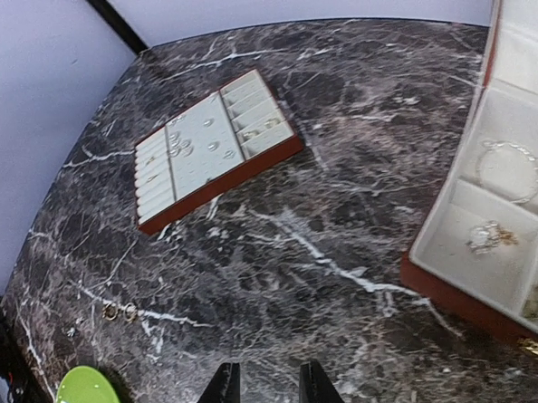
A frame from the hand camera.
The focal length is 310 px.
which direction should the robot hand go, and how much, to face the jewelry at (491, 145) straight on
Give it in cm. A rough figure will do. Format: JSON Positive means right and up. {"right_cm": 21, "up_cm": 5}
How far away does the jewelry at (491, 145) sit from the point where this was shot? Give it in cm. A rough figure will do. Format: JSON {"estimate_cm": 23}
